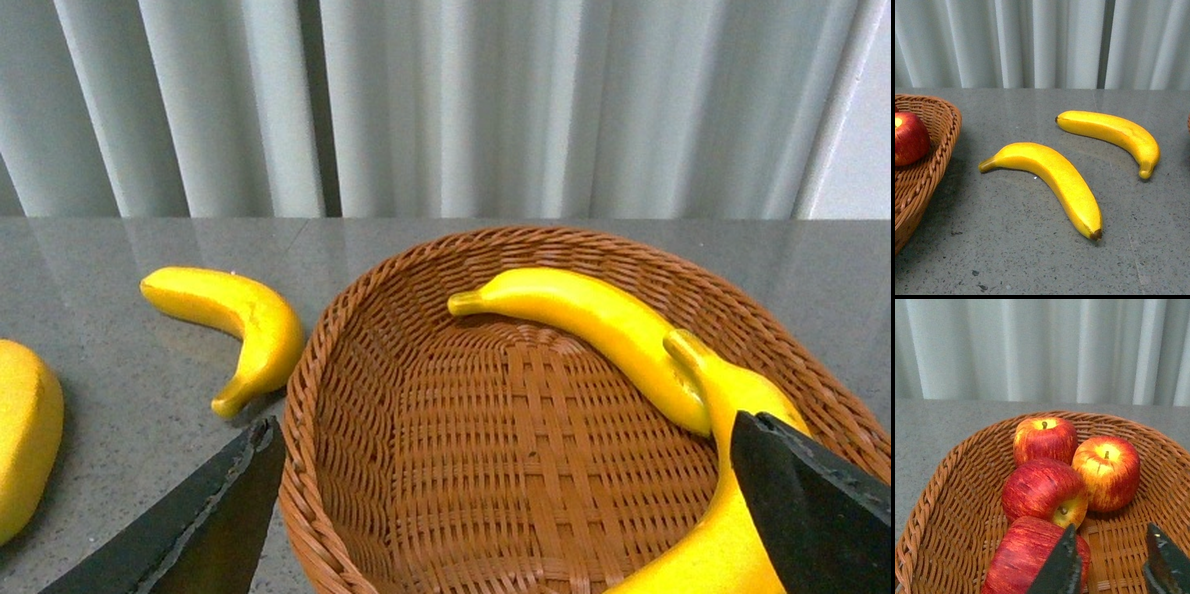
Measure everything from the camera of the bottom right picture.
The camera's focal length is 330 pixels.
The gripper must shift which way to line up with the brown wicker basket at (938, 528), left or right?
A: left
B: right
A
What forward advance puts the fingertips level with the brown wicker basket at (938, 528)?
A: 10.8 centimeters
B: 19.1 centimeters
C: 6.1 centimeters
A
